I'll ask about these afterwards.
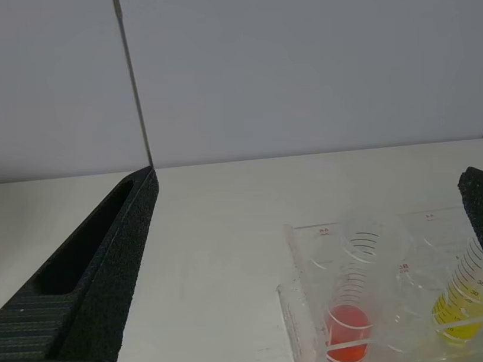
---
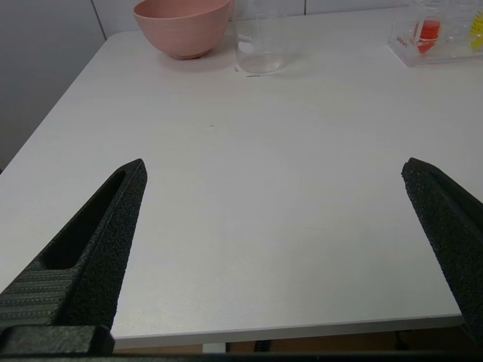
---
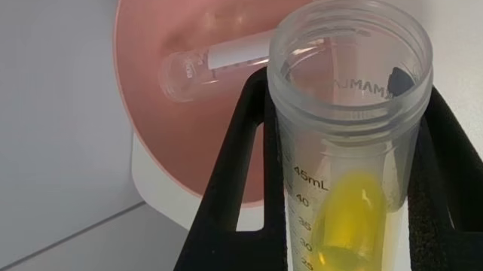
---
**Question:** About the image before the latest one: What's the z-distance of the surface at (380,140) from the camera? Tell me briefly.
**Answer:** About 328 millimetres.

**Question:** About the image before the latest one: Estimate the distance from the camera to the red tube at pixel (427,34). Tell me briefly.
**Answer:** 425 millimetres or so.

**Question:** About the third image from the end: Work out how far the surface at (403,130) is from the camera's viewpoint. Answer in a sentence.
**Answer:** The camera is 428 millimetres from the surface at (403,130).

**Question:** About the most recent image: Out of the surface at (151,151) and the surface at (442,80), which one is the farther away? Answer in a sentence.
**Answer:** The surface at (151,151), it's more distant.

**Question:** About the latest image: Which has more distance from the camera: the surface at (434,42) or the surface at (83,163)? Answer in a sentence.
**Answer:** It would be the surface at (83,163).

